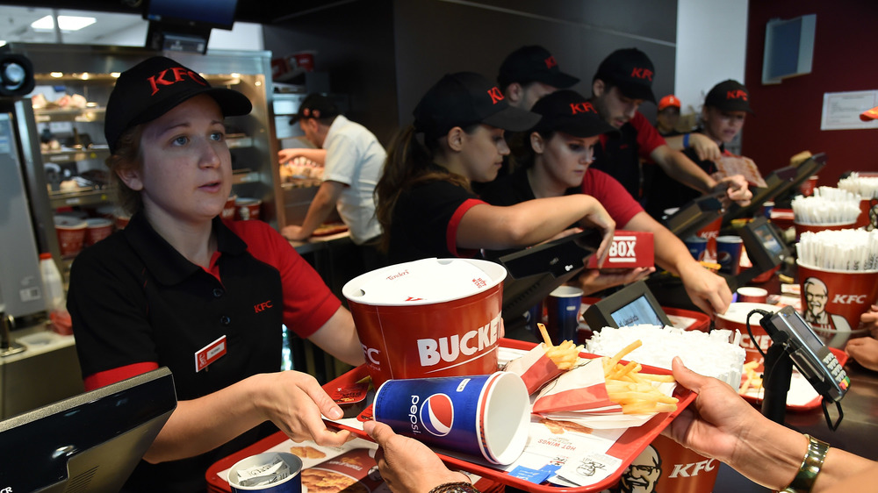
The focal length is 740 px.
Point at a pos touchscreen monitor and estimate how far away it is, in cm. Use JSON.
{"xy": [543, 272], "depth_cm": 124.1}
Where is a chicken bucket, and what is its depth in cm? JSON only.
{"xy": [428, 317], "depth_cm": 85.5}
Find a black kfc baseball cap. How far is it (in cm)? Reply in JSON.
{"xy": [160, 95], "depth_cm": 115.5}
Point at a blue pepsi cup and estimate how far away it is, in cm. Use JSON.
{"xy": [460, 414], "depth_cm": 79.1}
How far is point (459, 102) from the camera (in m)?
1.728
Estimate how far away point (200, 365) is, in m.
1.229
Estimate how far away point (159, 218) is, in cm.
126.1
